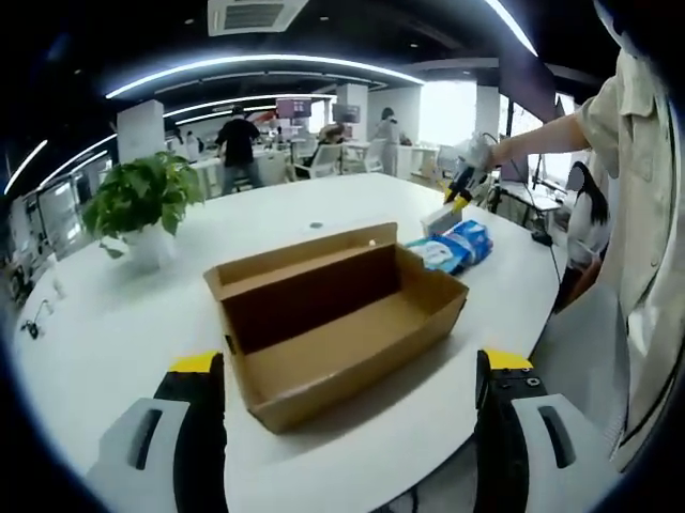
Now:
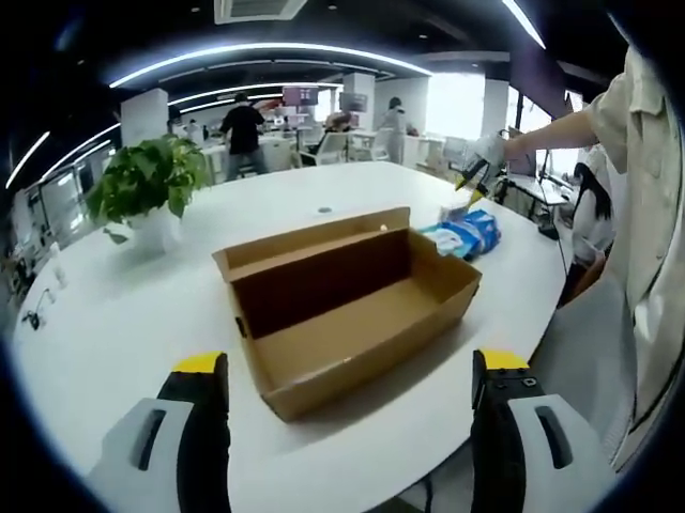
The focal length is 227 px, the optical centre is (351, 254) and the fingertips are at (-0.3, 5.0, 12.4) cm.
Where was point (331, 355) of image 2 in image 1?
[320, 369]
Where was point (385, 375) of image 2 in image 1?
[374, 388]
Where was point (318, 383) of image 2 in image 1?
[305, 396]
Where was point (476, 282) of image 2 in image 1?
[464, 296]
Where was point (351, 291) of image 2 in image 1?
[342, 305]
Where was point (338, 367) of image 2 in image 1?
[325, 381]
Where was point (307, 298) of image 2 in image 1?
[296, 315]
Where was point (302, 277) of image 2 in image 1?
[290, 295]
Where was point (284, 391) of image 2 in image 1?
[272, 405]
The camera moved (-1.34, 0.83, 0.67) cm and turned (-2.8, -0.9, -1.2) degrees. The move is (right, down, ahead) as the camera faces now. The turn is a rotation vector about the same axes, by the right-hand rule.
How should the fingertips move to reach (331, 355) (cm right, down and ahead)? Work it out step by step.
Same point in image 1: (320, 369)
Lens distortion: small
With the camera's turn undone = (320, 369) rotated by (2.8, 0.9, 1.2) degrees = (322, 355)
Disparity in x = 322 − 331 = -9 px, too small to triangulate
Estimated depth ≈ 26.3 cm
Right of the camera ≈ -2.4 cm
Down from the camera ≈ 12.6 cm
From the fingertips = (right, down, depth) − fingertips = (-2.4, 12.6, 26.3) − (-0.3, 5.0, 12.4) = (-2.1, 7.6, 13.9) cm
Between the fingers? no
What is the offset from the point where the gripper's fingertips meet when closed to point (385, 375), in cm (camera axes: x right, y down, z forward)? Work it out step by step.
Same point in image 1: (374, 388)
Lens distortion: too large to triangulate
Estimated depth ≈ 24.2 cm
Right of the camera ≈ 4.2 cm
Down from the camera ≈ 14.5 cm
From the fingertips = (right, down, depth) − fingertips = (4.2, 14.5, 24.2) − (-0.3, 5.0, 12.4) = (4.5, 9.5, 11.8) cm
Between the fingers? no
